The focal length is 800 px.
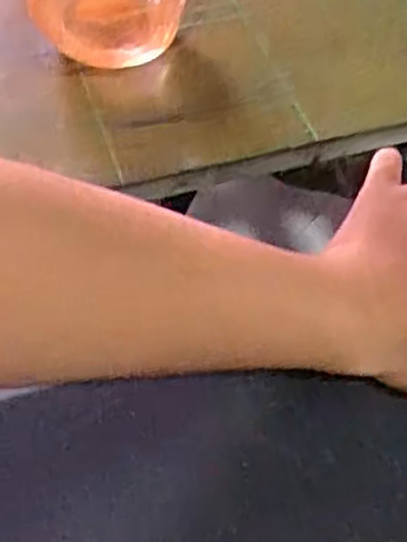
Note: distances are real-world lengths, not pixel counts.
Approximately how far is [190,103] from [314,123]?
65 mm

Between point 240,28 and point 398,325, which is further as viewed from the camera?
point 240,28

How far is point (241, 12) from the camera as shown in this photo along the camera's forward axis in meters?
0.440

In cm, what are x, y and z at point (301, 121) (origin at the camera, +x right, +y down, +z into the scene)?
(5.0, -7.6, 40.4)

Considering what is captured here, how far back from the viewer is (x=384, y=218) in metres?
0.336

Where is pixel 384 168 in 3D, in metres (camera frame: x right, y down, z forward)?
(0.079, -0.045, 0.356)

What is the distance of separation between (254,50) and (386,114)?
7.8 centimetres

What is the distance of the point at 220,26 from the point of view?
0.439 m

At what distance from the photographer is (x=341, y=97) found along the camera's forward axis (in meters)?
0.424

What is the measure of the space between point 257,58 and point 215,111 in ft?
0.162

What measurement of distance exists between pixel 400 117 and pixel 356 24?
0.060 m

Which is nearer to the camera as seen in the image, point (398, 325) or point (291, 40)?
point (398, 325)

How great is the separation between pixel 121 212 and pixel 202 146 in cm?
14.9

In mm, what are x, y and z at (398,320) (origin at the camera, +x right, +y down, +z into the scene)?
(70, 17, 301)

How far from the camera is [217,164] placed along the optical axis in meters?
0.387

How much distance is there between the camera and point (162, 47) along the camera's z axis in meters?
0.404

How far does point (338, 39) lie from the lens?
43.2cm

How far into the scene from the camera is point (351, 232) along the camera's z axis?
337mm

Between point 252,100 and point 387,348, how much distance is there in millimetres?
161

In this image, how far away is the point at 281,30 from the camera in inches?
16.76
